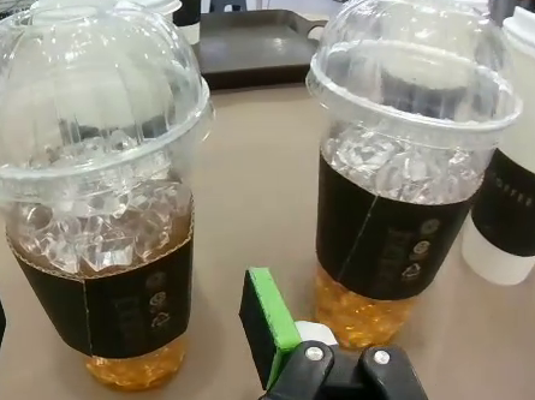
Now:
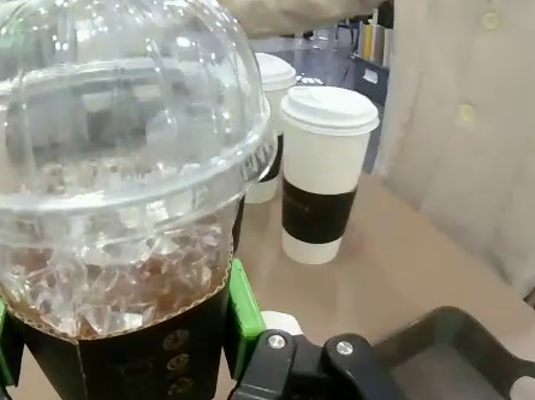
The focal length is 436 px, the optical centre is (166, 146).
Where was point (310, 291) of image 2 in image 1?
[503, 325]
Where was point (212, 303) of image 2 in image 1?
on the gripper
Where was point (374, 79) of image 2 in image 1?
hidden
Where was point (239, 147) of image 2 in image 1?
moved
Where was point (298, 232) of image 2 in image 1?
[496, 234]
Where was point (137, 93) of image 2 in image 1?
moved
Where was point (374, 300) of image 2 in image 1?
out of view
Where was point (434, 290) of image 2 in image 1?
out of view
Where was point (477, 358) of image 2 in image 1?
out of view
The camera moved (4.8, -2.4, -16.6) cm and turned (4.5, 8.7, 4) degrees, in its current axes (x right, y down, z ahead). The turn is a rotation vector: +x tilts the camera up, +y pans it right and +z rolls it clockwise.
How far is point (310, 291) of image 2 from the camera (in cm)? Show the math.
In image 1: (503, 325)
Lens distortion: too large to triangulate
Depth ≈ 38.1 cm
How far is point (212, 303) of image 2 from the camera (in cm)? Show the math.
In image 1: it moves with the camera, so can't triangulate
Depth ≈ 10.2 cm
